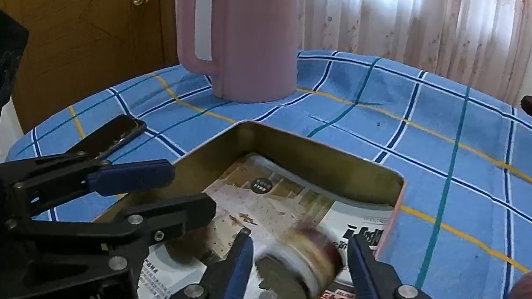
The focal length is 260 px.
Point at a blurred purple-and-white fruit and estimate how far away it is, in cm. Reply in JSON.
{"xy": [302, 268], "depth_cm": 9.9}
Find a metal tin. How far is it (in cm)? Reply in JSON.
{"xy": [320, 152], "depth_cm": 20.7}
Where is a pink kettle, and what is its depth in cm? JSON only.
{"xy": [244, 33], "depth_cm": 31.7}
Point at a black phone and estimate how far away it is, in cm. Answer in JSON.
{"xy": [113, 134], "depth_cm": 27.8}
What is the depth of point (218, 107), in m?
0.35
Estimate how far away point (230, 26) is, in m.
0.31
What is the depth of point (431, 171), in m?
0.26
